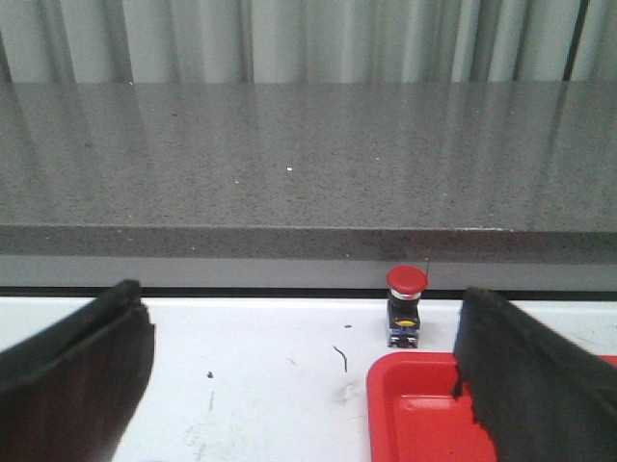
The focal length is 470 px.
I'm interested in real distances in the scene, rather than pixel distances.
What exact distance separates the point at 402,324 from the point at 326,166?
0.265 meters

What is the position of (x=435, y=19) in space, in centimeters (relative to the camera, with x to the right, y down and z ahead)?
(27.0, -40.9, 102.3)

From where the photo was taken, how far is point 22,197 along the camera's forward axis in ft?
1.885

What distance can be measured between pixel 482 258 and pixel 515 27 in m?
0.720

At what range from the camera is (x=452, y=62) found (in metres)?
1.059

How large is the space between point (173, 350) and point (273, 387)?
115 mm

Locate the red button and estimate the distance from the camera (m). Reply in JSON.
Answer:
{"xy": [405, 306], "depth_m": 0.451}

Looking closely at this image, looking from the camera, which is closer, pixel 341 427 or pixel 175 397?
pixel 341 427

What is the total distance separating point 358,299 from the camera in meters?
0.543

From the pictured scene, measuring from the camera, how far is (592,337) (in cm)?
48.1

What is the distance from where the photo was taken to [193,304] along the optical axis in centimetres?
54.1

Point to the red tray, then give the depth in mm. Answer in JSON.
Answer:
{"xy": [386, 386], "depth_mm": 405}

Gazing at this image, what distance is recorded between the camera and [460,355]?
0.349ft

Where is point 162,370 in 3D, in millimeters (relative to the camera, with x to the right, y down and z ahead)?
(-141, 154, 456)

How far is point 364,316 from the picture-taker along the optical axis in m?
0.518

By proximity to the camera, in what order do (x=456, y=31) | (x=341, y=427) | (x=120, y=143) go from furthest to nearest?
(x=456, y=31)
(x=120, y=143)
(x=341, y=427)

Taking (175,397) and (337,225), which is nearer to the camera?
(175,397)

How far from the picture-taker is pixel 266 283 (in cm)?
54.5
